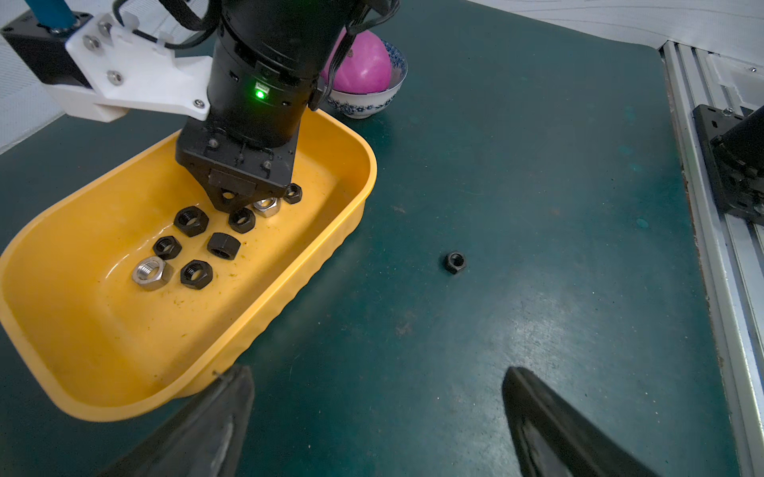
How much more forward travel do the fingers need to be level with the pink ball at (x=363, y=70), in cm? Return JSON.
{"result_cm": 25.9}
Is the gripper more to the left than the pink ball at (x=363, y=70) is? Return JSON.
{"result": false}
